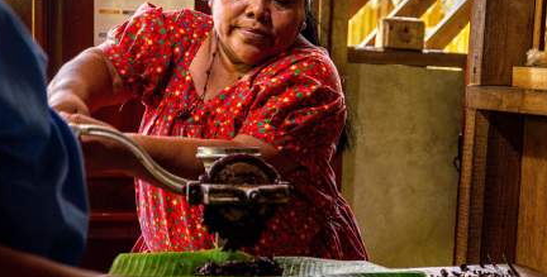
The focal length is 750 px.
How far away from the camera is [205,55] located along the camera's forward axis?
225 cm

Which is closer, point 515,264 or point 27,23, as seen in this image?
point 515,264

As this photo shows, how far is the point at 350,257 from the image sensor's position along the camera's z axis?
2.26m

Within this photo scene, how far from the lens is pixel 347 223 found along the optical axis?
7.48 feet

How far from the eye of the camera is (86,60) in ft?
7.23

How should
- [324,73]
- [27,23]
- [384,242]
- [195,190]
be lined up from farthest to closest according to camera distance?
[384,242] → [27,23] → [324,73] → [195,190]

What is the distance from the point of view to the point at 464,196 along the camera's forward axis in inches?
97.1

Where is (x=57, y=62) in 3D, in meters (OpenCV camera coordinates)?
(-1.04, -0.37, 3.71)

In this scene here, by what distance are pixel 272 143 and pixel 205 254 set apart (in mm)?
329

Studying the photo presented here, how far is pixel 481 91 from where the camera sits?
238 cm

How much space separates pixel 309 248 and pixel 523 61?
3.08ft

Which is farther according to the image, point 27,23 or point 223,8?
point 27,23

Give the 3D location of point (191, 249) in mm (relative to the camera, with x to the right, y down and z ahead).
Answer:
(-225, 308, 2096)

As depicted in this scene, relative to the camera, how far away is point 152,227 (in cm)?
220

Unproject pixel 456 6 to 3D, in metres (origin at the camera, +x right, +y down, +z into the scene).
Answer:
(1.17, -0.84, 4.78)

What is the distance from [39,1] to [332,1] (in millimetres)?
1443

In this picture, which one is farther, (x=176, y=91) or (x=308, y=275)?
(x=176, y=91)

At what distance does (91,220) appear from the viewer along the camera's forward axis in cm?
378

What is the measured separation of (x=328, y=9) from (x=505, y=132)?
1.76m

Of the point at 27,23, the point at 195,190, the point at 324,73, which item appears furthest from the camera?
the point at 27,23

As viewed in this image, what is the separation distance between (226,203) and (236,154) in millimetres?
111

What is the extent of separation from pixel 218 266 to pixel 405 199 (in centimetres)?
287

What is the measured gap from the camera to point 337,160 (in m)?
4.20
